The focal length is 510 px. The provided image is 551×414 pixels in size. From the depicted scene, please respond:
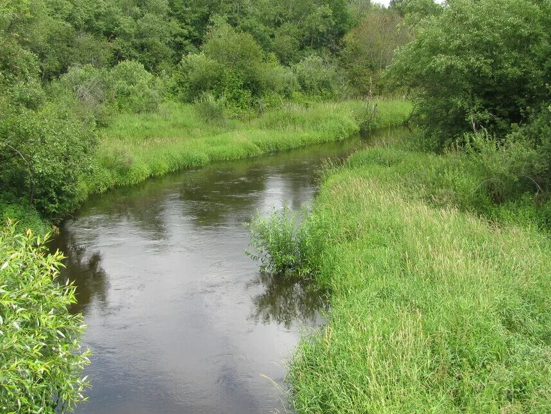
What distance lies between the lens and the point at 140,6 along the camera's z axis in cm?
4533

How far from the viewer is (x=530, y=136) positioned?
48.5ft

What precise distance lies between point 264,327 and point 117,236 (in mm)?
7397

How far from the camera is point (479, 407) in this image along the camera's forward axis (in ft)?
20.6

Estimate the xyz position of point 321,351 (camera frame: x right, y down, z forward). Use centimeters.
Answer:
(72, 224, 815)

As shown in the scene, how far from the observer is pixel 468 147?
1624cm

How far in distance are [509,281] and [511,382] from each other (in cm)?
274

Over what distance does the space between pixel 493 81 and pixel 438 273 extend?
10.9 meters

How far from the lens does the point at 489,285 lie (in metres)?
8.99

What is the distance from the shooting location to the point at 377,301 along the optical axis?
924cm

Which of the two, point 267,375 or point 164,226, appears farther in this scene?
point 164,226

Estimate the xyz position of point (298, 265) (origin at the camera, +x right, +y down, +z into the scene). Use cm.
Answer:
(56, 142, 1272)

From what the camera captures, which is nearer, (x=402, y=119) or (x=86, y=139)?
(x=86, y=139)

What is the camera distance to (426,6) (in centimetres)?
2468

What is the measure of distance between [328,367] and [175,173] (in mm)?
18711

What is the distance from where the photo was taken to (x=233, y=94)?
3595 cm

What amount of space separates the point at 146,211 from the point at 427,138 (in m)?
12.2

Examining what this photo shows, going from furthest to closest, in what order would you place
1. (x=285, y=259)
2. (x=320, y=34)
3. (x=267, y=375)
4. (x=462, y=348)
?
(x=320, y=34) > (x=285, y=259) > (x=267, y=375) > (x=462, y=348)

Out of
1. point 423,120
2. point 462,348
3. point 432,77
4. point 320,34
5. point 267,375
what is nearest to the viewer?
point 462,348

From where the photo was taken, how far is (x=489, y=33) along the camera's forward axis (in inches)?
683

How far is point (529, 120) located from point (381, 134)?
63.1 feet

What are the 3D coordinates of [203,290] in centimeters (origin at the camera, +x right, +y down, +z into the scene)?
(-169, 194, 1220)

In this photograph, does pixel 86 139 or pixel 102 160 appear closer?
pixel 86 139
